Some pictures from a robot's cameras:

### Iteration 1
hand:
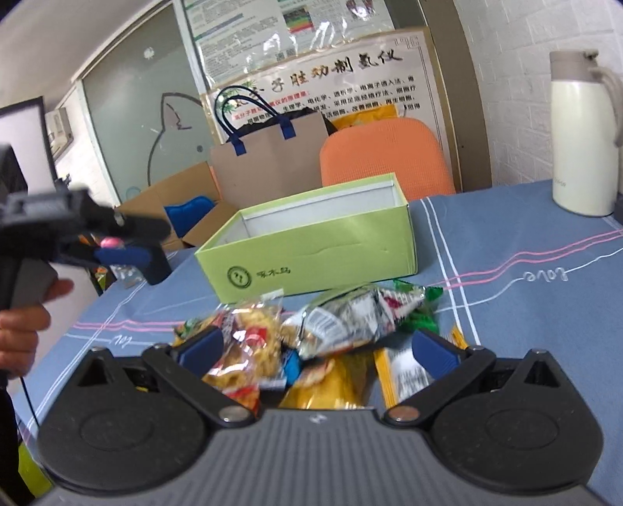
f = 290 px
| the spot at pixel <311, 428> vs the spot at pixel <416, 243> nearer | spot at pixel <311, 428> |
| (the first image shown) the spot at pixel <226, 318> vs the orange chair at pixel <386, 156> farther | orange chair at pixel <386, 156> |

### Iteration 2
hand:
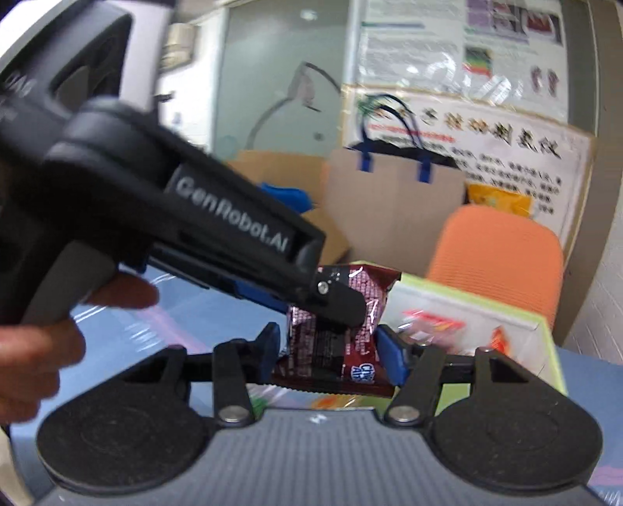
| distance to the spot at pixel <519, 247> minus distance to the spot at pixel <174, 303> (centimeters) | 19 |
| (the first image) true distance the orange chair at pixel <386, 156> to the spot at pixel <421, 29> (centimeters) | 60 |
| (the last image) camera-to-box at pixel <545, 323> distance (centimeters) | 28 |
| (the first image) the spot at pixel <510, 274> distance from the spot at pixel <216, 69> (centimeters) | 126 |
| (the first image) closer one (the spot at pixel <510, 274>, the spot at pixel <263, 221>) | spot at pixel <510, 274> |
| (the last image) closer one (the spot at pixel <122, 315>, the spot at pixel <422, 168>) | spot at pixel <122, 315> |
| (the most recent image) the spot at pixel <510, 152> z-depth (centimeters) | 78 |
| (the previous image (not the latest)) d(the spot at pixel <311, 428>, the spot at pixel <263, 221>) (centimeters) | 48 |
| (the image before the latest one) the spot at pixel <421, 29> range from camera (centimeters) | 78 |
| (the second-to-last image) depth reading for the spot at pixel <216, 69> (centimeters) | 98 |
